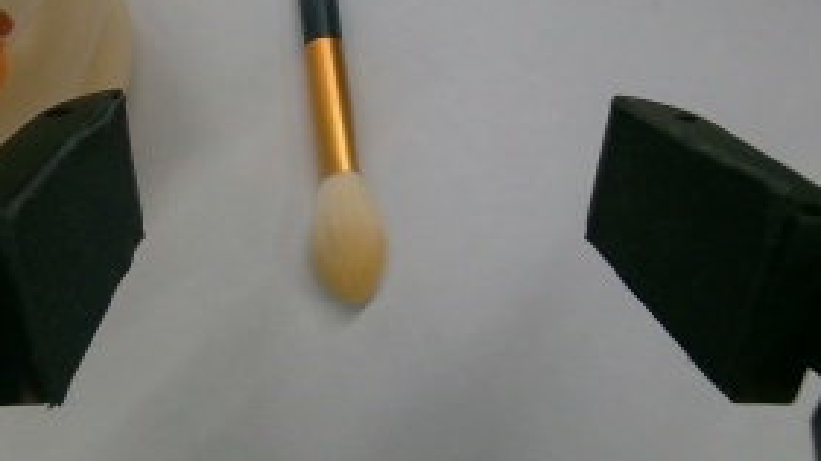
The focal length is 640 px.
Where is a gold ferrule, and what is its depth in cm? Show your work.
Position in the image: (322, 51)
Opposite edges: (322, 38), (339, 171)
Size in pixels = sqrt((339 - 322)^2 + (171 - 38)^2) = 134 px
Actual size: about 4.4 cm
Distance = focal length * actual size / size in pixels = 640 * 4.4 / 134 = 21.0 cm
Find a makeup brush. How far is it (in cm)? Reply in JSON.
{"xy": [349, 231], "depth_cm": 18.3}
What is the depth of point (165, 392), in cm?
18.2
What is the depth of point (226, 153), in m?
0.202
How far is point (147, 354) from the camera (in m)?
0.184
